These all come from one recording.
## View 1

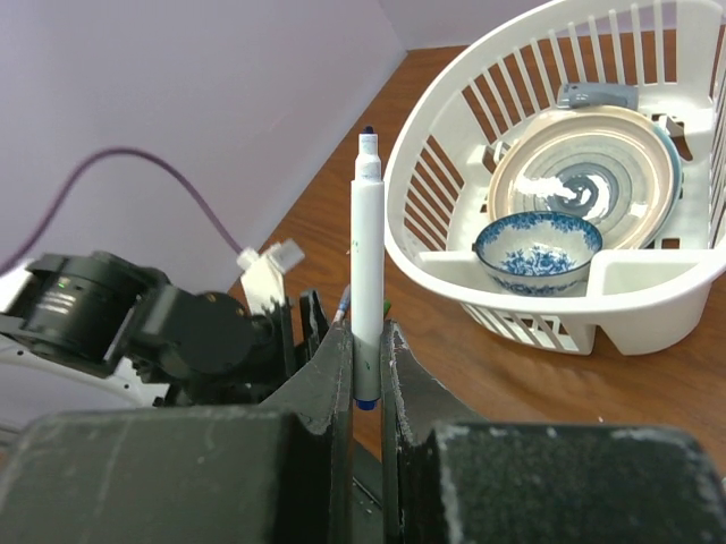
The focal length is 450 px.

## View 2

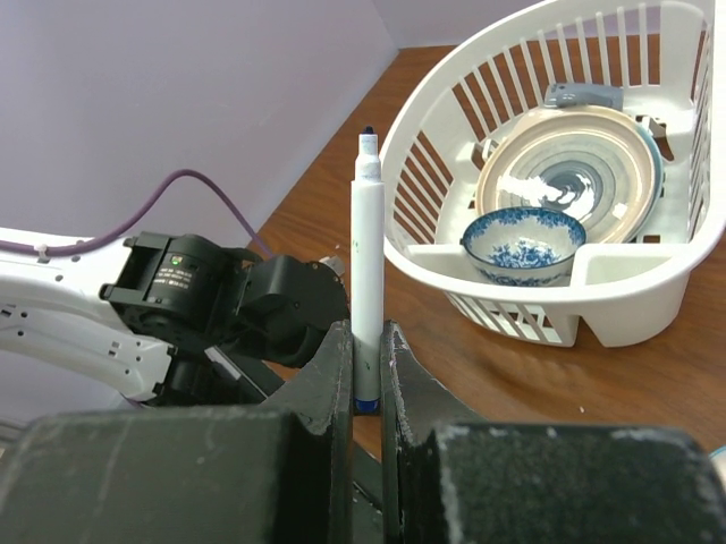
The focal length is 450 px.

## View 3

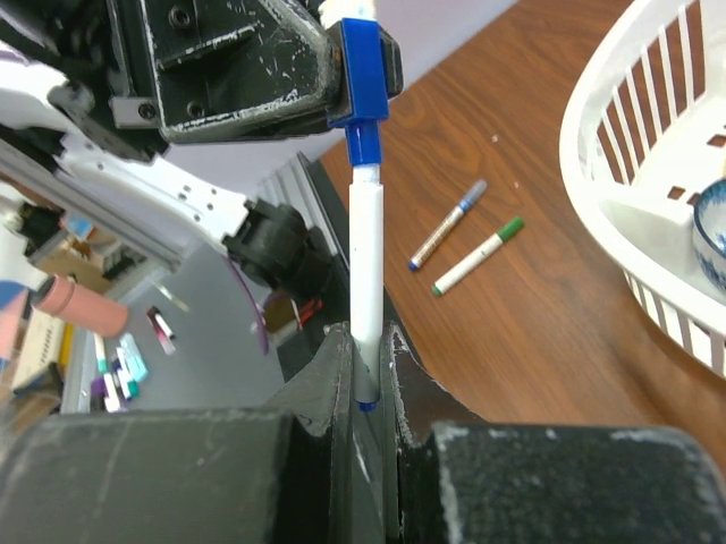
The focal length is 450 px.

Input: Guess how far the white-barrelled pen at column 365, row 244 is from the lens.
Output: 12.1 cm
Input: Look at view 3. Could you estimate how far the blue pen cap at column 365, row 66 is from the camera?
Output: 10.4 cm
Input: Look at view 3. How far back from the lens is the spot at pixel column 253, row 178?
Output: 78.7 cm
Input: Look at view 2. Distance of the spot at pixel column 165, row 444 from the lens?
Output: 3.3 cm
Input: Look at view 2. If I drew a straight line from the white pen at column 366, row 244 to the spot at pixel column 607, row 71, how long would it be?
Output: 58.8 cm
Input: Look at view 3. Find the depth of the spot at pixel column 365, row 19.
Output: 10.2 cm
